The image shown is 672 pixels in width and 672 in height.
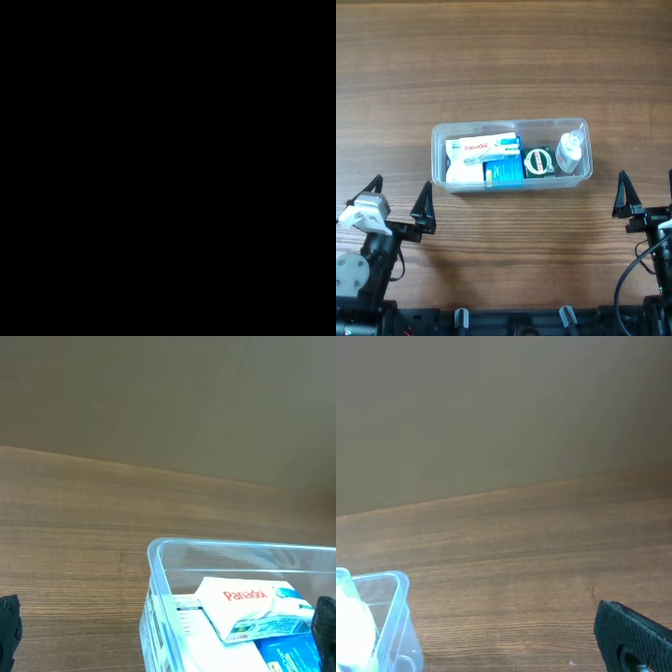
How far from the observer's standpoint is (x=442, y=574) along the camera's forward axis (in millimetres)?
409

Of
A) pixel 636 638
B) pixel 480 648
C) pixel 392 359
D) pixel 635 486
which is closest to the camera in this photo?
pixel 636 638

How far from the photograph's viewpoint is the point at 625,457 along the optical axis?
0.598 metres

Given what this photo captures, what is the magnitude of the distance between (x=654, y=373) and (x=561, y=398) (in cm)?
14.7

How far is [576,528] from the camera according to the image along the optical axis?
0.462 meters

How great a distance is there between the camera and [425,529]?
0.527 meters

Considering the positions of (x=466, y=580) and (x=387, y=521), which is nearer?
(x=466, y=580)

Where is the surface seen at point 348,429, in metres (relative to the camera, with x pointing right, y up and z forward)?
(-0.303, 0.146, 0.552)

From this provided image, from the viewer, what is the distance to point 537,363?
0.509m

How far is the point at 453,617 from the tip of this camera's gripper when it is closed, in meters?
0.265

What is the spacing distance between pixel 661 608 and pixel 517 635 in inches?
5.55

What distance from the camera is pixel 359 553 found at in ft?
1.602

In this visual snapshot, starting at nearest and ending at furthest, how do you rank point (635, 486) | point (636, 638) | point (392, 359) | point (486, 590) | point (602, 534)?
point (636, 638) < point (486, 590) < point (602, 534) < point (392, 359) < point (635, 486)

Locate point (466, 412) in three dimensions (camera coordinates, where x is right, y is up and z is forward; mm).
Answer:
(-70, 165, 545)

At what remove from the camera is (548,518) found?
49.7 centimetres

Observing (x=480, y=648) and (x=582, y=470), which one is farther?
(x=582, y=470)

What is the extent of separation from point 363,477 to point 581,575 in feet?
1.542

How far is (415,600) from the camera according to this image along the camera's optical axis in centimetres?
36.9

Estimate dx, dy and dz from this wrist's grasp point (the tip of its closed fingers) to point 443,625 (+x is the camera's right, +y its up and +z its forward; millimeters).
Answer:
(-52, -100, 234)

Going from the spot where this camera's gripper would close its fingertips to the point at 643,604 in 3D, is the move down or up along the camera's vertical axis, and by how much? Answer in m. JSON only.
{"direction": "down", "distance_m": 0.066}

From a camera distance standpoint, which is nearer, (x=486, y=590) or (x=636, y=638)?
(x=636, y=638)

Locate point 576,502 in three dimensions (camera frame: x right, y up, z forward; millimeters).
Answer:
(118, 2, 530)

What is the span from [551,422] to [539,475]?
10.5cm

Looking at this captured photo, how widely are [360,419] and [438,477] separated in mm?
186

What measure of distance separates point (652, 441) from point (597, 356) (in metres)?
0.183

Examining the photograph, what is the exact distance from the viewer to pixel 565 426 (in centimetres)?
56.3

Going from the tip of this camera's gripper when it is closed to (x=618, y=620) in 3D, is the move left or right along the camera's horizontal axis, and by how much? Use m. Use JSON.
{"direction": "right", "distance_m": 0.046}
